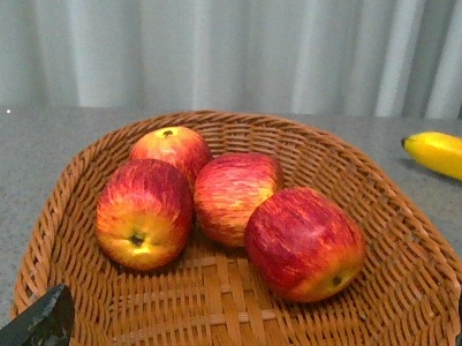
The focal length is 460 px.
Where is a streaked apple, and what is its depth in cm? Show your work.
Location: (305, 246)
Opposite edges: (261, 203), (344, 287)
Apparent size = √((344 - 261)² + (287 - 203)²) = 118 px
True size ≈ 7.1 cm
Depth = focal length × true size / apparent size = 460 × 7.1 / 118 = 27.7 cm
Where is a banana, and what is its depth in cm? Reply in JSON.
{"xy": [456, 158], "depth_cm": 45.3}
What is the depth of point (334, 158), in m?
0.39
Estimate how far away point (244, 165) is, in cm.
32.6
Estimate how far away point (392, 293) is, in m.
0.28
